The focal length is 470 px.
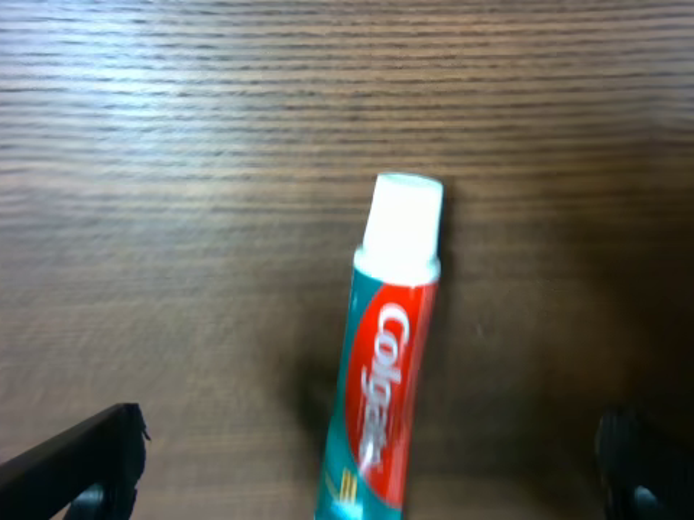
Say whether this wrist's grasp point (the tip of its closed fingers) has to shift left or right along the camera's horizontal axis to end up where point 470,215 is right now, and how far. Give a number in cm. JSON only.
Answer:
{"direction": "right", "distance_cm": 2.9}

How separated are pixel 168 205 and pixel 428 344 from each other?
0.271 ft

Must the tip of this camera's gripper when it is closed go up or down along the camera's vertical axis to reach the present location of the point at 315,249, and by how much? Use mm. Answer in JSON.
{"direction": "up", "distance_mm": 37}

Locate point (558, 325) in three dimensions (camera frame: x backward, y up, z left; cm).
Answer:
(-13.3, -1.9, -6.2)

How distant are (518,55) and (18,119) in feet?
0.42

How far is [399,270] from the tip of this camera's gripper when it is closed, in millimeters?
36

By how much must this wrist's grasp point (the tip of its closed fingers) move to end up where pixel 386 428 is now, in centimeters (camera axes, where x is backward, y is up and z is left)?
(-2.9, -1.1, -0.6)

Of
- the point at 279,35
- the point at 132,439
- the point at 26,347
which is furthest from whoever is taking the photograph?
the point at 26,347

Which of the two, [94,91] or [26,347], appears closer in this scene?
[94,91]

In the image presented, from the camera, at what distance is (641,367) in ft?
0.44

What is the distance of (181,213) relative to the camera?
0.13 metres

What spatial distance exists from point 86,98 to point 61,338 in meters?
0.07

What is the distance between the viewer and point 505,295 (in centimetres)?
13.2

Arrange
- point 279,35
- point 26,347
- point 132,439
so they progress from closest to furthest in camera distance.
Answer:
point 132,439 < point 279,35 < point 26,347

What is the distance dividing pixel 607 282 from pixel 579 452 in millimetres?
57

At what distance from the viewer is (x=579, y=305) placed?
0.13 m

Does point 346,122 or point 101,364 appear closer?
point 346,122

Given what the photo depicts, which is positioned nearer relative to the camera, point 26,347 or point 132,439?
point 132,439

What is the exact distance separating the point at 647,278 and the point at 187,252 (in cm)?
13.0

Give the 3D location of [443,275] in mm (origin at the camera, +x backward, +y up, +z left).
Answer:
(-131, -4, -27)

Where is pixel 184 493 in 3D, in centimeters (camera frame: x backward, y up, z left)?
(-15.5, -7.6, 5.3)

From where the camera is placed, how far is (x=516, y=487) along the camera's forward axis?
0.15 meters

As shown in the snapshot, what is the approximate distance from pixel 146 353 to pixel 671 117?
15.9cm

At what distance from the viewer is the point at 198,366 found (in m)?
0.14

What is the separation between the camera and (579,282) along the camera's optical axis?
5.09 inches

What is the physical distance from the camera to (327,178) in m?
0.12

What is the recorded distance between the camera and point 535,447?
144 millimetres
